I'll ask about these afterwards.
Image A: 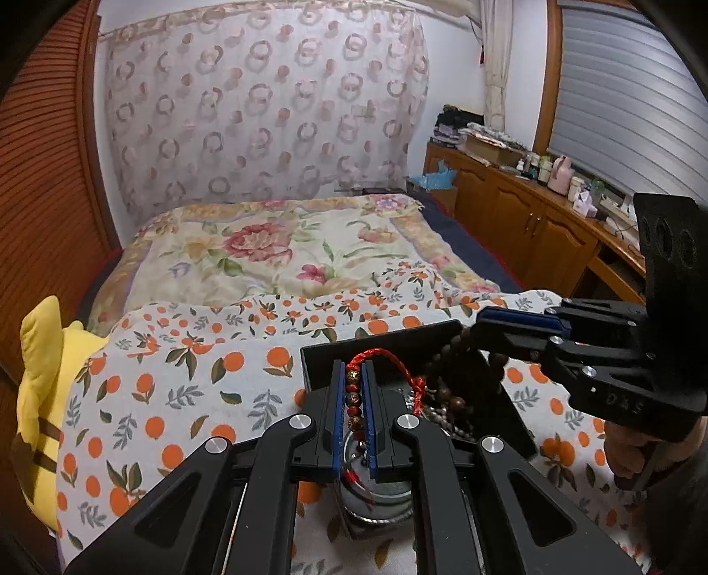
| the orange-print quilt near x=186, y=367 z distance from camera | 22 centimeters. |
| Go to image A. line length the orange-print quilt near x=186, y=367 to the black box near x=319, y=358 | 14 centimeters. |
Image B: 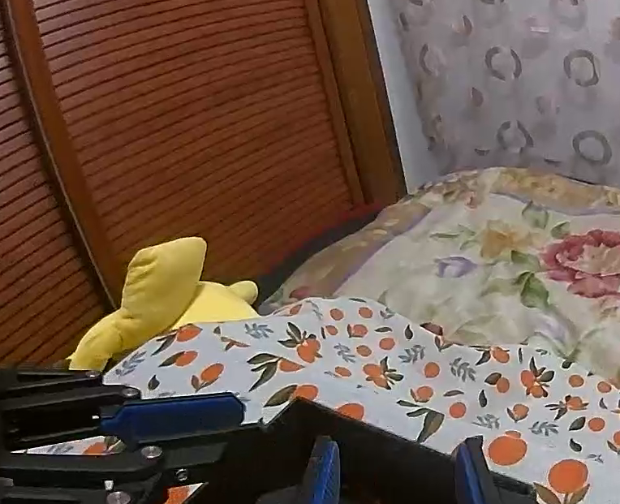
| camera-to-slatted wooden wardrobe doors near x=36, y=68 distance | 73 centimeters. |
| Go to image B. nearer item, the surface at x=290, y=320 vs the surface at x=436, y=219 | The surface at x=290, y=320. |
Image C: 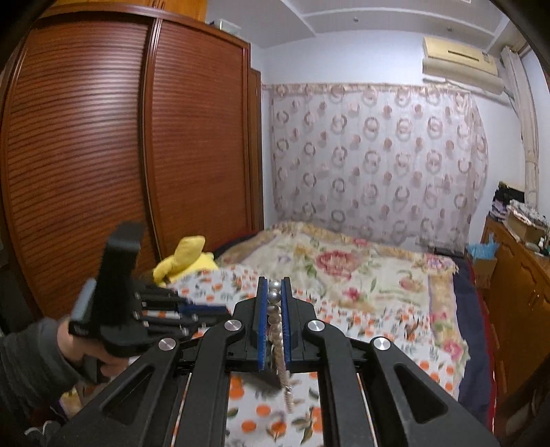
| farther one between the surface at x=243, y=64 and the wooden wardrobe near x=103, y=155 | The surface at x=243, y=64. |
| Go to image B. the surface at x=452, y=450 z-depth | 25 centimeters. |
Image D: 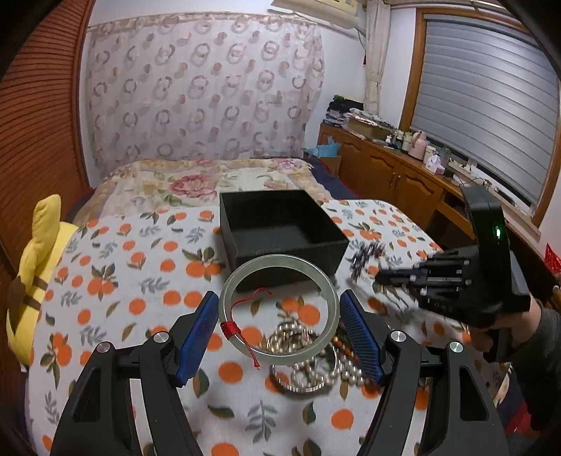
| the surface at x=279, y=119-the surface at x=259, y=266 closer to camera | The surface at x=259, y=266. |
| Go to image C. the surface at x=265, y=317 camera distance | 9 centimeters. |
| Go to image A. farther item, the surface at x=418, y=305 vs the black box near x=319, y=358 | The surface at x=418, y=305. |
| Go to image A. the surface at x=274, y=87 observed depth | 131 centimeters. |
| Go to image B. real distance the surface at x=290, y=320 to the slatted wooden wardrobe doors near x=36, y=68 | 63 centimeters. |
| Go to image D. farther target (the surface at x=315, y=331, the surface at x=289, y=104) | The surface at x=289, y=104. |
